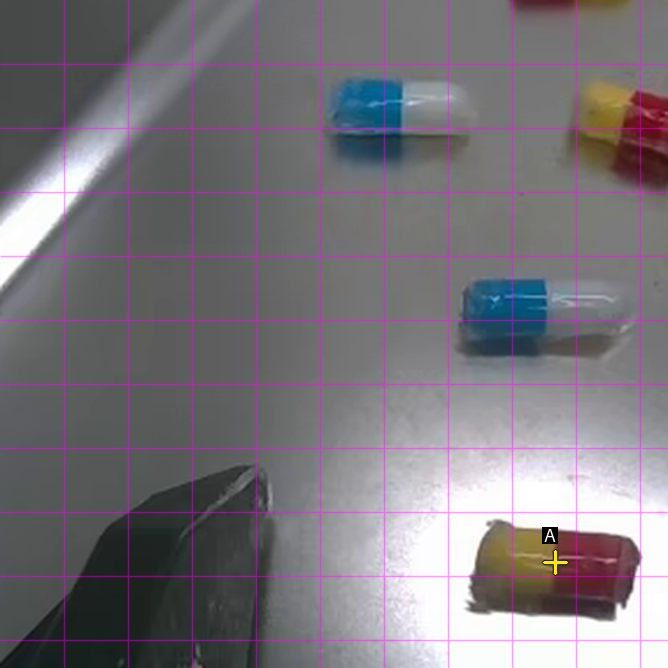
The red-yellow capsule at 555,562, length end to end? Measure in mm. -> Roughly 18 mm
